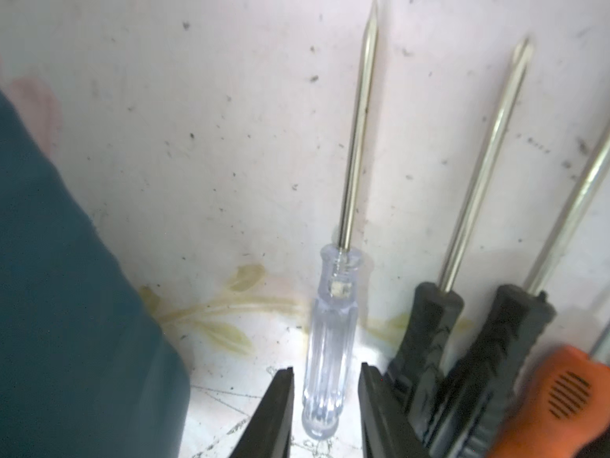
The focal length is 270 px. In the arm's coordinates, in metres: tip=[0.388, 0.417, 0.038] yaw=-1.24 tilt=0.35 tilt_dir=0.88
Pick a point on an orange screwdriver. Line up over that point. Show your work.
Orange screwdriver: at (575, 390)
Going straight down, the gripper lands at: (329, 365)
Gap right in the image ≈ 0.078 m
Gap up in the image ≈ 0.008 m (measured parallel to the ground, though from here the point appears below the landing spot)
Image right, in the arm's axes = (cos(yaw), sin(yaw)) = (cos(-1.24), sin(-1.24)) = (0.325, -0.946)
Image up, in the arm's axes = (-sin(yaw), cos(yaw)) = (0.946, 0.325)
Move = gap right * image right + gap up * image up = 0.078 * (0.325, -0.946) + 0.008 * (0.946, 0.325) = (0.033, -0.071) m
New position = tip + move = (0.388, 0.417) + (0.033, -0.071) = (0.421, 0.346) m
Length of the move = sqrt(0.033^2 + (-0.071)^2) = 0.078 m
Lined up to begin with (within 0.02 m)? 0.078 >= 0.02, so no
